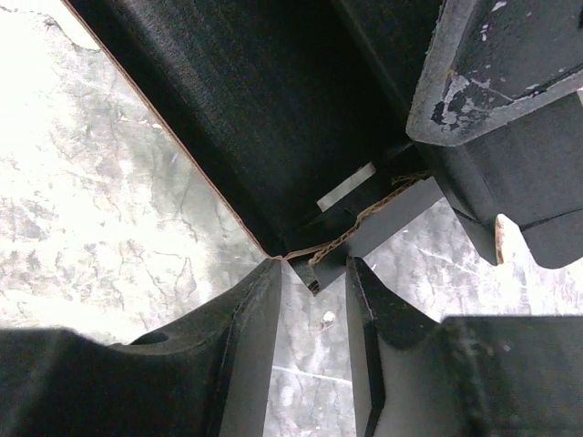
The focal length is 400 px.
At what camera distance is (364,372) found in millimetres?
73

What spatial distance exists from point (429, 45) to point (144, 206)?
0.12 meters

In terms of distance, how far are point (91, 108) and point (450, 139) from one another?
12.1 centimetres

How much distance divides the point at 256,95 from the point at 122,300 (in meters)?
0.09

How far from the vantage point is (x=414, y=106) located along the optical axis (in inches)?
3.23

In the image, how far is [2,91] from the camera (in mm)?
136

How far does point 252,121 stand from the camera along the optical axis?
14.4cm

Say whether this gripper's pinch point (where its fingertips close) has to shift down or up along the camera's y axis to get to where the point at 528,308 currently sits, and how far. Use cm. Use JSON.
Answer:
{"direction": "down", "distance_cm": 3.3}

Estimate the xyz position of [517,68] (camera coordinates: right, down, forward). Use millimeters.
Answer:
(42, -28, 70)

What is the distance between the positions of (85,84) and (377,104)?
4.08 inches

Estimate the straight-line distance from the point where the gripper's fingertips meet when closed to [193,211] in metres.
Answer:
0.05

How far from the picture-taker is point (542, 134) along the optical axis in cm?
8.5

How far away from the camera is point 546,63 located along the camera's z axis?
0.224 feet

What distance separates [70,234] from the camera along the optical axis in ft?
0.49

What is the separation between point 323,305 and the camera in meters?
0.18

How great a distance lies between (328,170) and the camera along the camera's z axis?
15.2 centimetres

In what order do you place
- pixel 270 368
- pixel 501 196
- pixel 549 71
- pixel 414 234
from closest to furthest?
pixel 549 71 < pixel 501 196 < pixel 270 368 < pixel 414 234

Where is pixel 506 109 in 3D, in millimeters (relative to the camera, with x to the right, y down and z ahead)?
(44, -22, 76)

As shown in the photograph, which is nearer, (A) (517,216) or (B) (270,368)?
(A) (517,216)

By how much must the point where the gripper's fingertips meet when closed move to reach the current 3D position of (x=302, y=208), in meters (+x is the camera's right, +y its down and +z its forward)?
(-0.004, -0.022, 0.006)

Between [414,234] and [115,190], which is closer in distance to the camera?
[115,190]

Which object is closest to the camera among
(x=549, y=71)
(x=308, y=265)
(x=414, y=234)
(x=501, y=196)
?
(x=549, y=71)

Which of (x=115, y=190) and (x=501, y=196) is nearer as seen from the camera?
(x=501, y=196)

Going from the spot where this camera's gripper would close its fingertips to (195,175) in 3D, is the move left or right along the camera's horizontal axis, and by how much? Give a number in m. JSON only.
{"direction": "left", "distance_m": 0.045}

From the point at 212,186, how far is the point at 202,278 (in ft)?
0.13

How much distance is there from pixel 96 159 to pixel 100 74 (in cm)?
2.9

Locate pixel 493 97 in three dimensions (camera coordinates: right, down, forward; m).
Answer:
(0.040, -0.024, 0.075)
